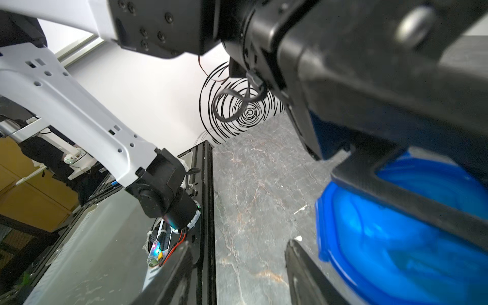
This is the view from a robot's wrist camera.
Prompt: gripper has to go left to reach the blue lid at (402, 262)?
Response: No

